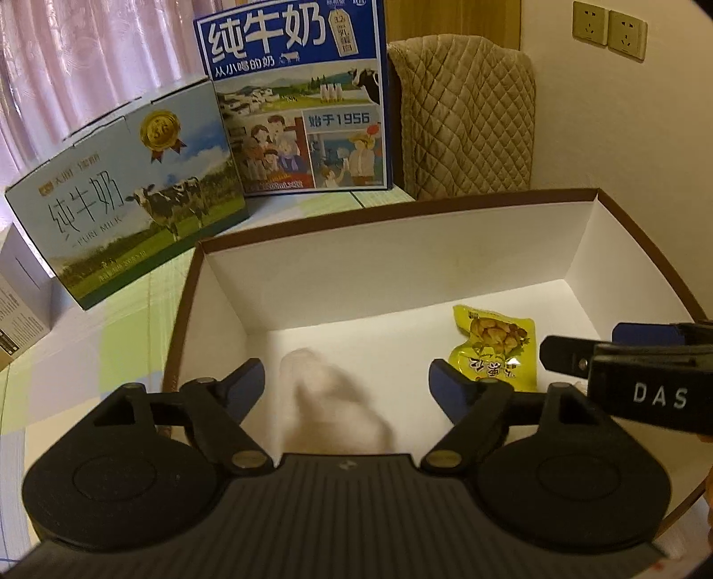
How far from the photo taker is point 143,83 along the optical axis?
2.884 ft

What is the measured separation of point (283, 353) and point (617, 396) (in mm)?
256

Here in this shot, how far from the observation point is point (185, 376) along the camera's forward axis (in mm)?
166

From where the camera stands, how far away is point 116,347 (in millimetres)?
306

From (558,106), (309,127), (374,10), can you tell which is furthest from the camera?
(558,106)

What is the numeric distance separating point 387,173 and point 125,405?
418 millimetres

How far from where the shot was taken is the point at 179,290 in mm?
357

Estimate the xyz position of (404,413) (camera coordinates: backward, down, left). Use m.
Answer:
(-0.243, 0.101, -0.044)

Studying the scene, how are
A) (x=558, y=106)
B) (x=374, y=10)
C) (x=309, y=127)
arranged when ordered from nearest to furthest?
(x=374, y=10) → (x=309, y=127) → (x=558, y=106)

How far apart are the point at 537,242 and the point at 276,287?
9.17 inches

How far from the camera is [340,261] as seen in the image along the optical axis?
253mm

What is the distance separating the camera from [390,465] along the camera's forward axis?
0.194 feet

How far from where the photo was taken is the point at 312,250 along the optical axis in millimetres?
241

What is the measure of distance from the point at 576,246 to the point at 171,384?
0.36 metres

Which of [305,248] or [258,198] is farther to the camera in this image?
[258,198]

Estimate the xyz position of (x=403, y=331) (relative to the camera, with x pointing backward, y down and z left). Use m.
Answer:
(-0.294, 0.043, -0.049)

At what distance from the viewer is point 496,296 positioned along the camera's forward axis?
306mm

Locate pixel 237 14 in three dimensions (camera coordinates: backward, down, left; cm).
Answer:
(-27.7, -31.4, 12.9)

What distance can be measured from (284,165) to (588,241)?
15.10 inches

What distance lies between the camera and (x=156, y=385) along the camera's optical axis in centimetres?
27.4

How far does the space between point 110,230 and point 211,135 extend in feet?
0.55

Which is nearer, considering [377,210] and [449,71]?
[377,210]

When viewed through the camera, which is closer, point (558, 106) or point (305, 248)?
point (305, 248)
